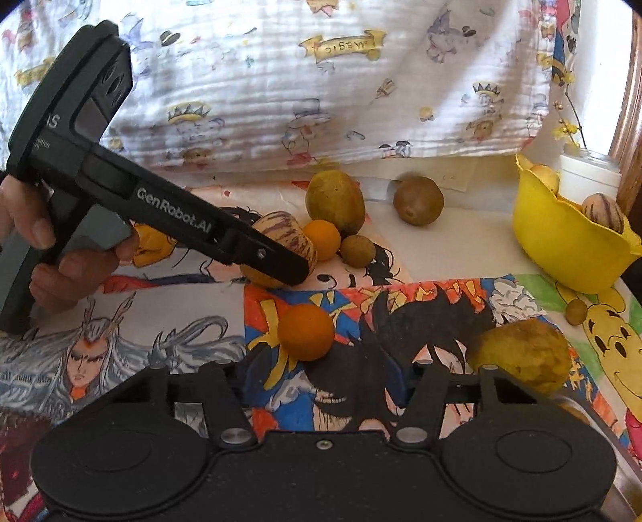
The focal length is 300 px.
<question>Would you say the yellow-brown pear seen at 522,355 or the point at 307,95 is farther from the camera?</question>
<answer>The point at 307,95 sits farther back.</answer>
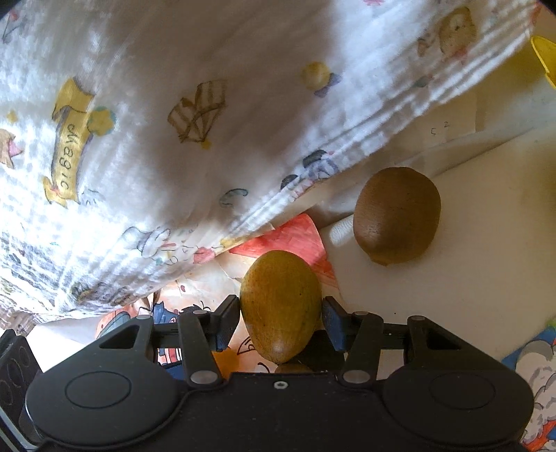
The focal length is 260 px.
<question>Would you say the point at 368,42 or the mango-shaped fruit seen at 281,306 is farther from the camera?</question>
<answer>The mango-shaped fruit seen at 281,306 sits farther back.</answer>
